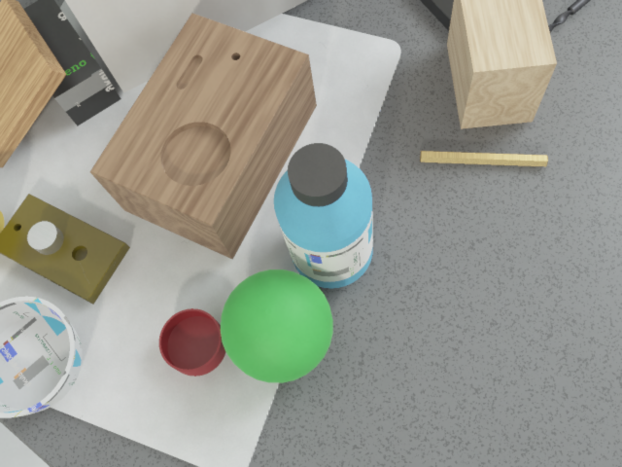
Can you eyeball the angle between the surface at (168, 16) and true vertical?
0°.
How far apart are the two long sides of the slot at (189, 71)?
0.7 centimeters.
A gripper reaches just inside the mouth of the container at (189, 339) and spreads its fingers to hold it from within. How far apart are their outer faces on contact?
3.7 centimeters.
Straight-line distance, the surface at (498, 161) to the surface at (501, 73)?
6.6 centimeters.
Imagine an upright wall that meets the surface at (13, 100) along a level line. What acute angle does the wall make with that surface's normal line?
32°.
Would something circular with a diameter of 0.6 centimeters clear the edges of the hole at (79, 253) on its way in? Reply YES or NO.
YES.
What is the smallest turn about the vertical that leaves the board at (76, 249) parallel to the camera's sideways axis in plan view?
28°.
